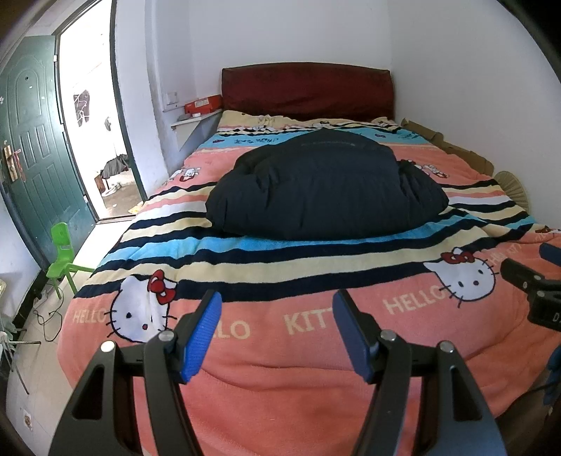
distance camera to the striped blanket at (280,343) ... 23.9 cm
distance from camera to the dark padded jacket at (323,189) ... 35.9 cm
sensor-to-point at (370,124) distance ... 139.9 cm
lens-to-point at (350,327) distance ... 8.5 cm
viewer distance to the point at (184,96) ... 133.2 cm
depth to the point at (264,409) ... 18.3 cm
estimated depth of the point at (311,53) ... 133.3 cm
